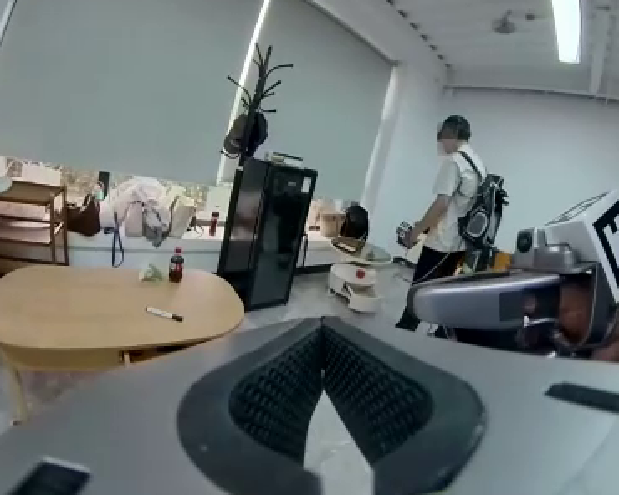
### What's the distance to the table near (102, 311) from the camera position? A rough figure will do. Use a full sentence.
Judging by eye, the table near (102, 311) is 0.8 m from the camera.

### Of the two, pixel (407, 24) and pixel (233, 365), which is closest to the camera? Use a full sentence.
Between pixel (407, 24) and pixel (233, 365), the one that comes first in depth is pixel (233, 365).

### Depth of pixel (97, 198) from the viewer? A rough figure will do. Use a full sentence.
The estimated depth of pixel (97, 198) from the camera is 1.4 m.

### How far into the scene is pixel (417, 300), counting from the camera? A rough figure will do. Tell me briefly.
The z-distance from the camera to pixel (417, 300) is 0.2 m.

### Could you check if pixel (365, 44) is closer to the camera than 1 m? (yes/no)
no

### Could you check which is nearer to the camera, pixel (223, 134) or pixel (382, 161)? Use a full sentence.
In this photo, of pixel (223, 134) and pixel (382, 161), the one closer to the camera is pixel (223, 134).

